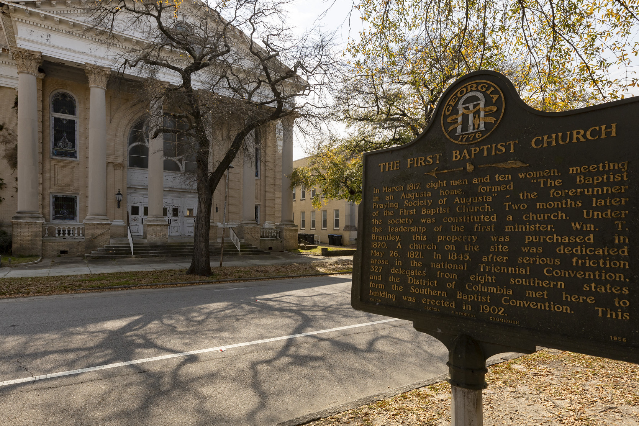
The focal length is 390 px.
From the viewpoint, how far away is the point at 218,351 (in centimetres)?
619

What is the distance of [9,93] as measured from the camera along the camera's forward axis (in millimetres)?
23070

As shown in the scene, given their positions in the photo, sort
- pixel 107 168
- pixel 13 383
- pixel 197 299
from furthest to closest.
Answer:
1. pixel 107 168
2. pixel 197 299
3. pixel 13 383

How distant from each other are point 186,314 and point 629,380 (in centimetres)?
771

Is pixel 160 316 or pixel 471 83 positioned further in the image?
pixel 160 316

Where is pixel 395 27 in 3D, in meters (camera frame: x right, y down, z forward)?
(1.39, -3.45, 7.20)

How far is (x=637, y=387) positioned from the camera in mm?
5006

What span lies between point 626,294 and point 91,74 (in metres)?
26.2

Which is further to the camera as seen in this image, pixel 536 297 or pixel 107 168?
pixel 107 168

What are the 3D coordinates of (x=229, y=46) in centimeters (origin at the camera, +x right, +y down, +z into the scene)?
(-357, -661, 1526)

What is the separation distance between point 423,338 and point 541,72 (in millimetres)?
5052

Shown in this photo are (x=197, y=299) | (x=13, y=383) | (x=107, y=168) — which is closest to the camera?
(x=13, y=383)

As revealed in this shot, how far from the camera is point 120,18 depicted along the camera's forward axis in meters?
22.7

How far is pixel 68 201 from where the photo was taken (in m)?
24.4

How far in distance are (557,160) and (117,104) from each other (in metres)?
28.6

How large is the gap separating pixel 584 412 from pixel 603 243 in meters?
2.91

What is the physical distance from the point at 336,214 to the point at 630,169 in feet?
136

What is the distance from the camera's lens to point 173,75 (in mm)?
24469

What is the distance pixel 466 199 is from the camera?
115 inches

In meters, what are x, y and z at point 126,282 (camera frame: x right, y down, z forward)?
(-6.61, 2.35, 13.37)

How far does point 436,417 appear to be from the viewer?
413cm

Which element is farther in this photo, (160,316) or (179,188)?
(179,188)

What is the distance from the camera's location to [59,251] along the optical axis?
2133 centimetres
